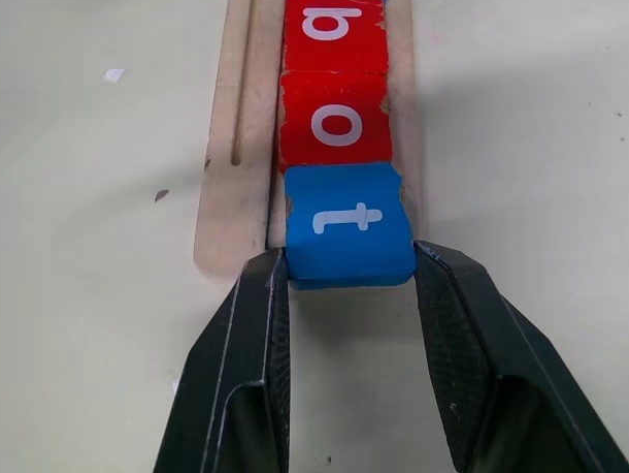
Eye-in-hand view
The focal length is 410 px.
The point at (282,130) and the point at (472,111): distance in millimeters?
Estimated: 59 mm.
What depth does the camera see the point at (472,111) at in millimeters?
The point at (472,111) sits about 125 mm away.
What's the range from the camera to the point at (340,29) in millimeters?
Maybe 126 mm.
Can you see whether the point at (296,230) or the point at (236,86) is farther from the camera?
The point at (236,86) sits farther back.
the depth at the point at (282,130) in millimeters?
I'd say 115 mm.
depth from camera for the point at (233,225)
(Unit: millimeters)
The point at (233,225) sits about 109 mm away.
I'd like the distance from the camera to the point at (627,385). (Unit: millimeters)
103 mm or so.
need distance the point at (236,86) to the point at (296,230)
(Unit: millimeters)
Estimated: 55 mm.
